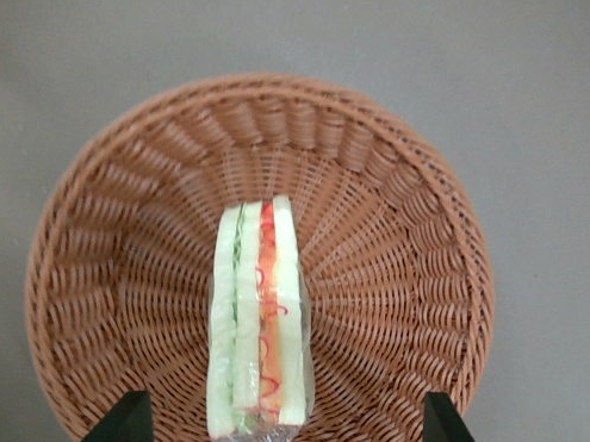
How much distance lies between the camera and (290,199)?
325 mm

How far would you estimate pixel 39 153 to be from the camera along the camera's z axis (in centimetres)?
34.3

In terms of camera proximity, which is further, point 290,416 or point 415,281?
point 415,281

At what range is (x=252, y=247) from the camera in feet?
0.899

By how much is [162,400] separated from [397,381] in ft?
0.559

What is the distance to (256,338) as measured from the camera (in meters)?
0.235

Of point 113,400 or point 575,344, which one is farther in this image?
point 575,344

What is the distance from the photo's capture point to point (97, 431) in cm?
12.1

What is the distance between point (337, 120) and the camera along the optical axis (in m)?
0.292

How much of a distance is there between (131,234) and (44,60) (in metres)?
0.136

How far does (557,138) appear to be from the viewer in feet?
1.099

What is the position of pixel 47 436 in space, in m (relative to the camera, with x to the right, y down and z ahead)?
(-0.186, 0.162, 0.349)

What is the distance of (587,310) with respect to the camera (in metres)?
0.338

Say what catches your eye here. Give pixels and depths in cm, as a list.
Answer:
- basket (407, 210): 31.6 cm
- sandwich (258, 329): 23.8 cm

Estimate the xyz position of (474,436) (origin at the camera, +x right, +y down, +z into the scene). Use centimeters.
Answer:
(14.1, 16.9, 34.3)

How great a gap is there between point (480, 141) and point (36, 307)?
322mm

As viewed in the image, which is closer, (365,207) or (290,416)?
(290,416)

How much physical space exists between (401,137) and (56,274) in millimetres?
231
